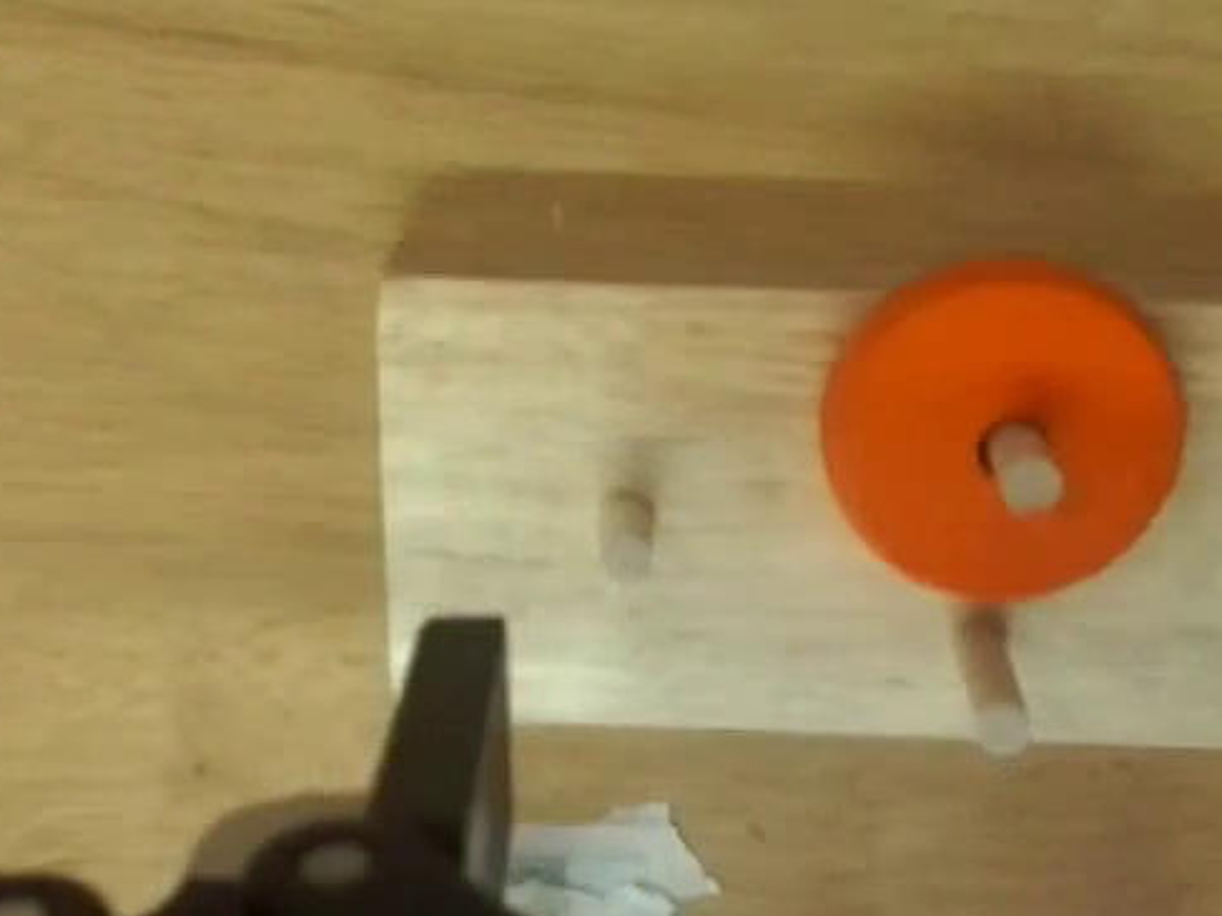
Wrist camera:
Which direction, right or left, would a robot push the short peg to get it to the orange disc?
right
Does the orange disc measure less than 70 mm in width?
Yes
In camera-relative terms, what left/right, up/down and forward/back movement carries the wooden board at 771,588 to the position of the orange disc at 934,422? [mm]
right by 15 / up by 18 / back by 23
